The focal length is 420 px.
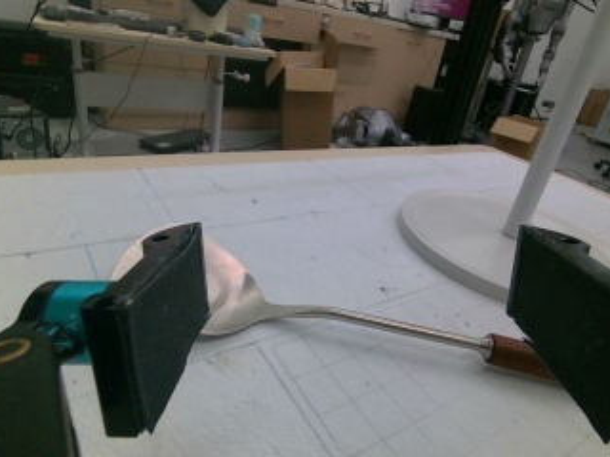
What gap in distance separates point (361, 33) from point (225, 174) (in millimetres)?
2849

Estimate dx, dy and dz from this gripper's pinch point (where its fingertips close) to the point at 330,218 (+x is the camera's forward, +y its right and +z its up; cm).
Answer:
(26.9, 1.1, 1.7)

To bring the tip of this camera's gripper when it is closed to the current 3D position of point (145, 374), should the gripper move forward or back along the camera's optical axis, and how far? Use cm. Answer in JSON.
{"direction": "back", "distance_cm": 4.3}

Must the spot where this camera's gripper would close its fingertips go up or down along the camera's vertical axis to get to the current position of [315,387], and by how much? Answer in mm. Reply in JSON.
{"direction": "down", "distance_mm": 72}

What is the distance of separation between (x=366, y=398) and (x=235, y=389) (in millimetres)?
65

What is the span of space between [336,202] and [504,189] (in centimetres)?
26.9

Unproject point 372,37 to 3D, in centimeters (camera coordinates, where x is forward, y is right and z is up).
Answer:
(298.2, 49.5, 139.3)

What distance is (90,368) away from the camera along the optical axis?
0.198m

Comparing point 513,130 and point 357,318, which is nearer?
point 357,318

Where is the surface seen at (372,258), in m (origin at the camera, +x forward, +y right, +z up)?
(0.328, 0.054, -0.023)

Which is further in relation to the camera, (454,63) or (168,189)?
(454,63)

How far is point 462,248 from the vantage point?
0.342m

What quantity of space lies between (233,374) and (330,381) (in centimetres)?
4.9

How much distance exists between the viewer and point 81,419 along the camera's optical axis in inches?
6.85

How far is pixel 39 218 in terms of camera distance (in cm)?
30.9

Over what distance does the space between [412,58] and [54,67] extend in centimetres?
249.6

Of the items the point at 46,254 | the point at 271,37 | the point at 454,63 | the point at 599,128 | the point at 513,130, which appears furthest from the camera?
the point at 599,128

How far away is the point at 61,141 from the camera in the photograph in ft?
6.424

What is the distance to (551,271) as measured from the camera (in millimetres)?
83

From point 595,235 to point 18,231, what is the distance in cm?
54.5

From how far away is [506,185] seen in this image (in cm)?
55.5

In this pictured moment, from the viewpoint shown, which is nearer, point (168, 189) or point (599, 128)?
point (168, 189)

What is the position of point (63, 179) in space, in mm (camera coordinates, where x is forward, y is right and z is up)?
(369, -212, 43)

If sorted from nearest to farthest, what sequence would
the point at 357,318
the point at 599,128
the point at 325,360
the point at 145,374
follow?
1. the point at 145,374
2. the point at 325,360
3. the point at 357,318
4. the point at 599,128

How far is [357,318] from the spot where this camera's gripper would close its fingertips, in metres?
0.142

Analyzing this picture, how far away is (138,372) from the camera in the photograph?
6.8 centimetres

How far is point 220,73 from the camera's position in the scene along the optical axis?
196.9 centimetres
